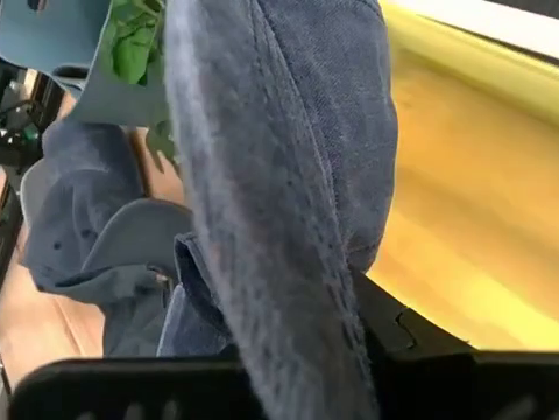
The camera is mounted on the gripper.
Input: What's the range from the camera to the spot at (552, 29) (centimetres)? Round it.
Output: Somewhere near 20 cm.
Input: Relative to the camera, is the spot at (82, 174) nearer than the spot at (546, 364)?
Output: No.
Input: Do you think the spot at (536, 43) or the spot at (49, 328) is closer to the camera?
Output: The spot at (536, 43) is nearer the lens.
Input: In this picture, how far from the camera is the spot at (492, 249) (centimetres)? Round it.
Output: 22 cm.
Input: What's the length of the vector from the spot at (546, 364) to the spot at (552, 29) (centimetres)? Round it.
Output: approx 23 cm
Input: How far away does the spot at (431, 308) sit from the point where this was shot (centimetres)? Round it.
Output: The camera is 24 cm from the spot at (431, 308).
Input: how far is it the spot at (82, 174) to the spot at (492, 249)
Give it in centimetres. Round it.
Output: Approximately 42 cm.
